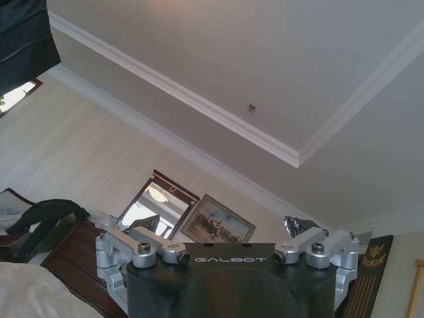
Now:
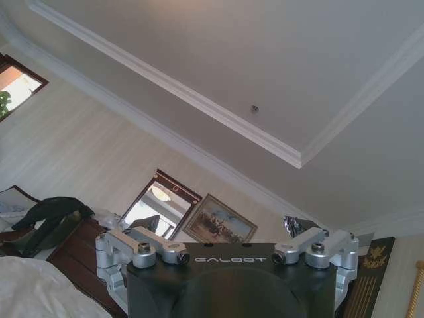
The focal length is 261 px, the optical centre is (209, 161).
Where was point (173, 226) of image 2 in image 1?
[171, 227]
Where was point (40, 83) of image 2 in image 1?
[34, 84]
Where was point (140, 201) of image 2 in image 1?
[137, 202]
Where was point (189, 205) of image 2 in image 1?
[186, 205]
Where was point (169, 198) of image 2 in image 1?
[166, 199]
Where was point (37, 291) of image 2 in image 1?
[30, 297]
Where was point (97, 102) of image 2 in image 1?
[92, 103]
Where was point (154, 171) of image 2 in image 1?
[150, 172]
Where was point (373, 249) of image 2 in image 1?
[372, 248]
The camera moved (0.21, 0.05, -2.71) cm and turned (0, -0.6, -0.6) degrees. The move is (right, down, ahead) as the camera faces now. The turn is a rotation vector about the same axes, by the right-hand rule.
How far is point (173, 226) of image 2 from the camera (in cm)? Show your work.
Match in image 1: (171, 227)
Lens distortion: small
Corrected for the turn = (171, 227) rotated by (0, 0.6, 0.6) degrees = (173, 227)
Shift in y = 227 - 226 = 1 px, too small to triangulate
Depth by eye ≈ 337.0 cm
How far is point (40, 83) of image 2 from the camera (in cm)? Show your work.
Match in image 1: (34, 84)
Lens distortion: small
Corrected for the turn = (34, 84) rotated by (0, 0.6, 0.6) degrees = (39, 83)
Shift in x = 39 - 40 = -1 px, too small to triangulate
Depth by eye ≈ 411.5 cm
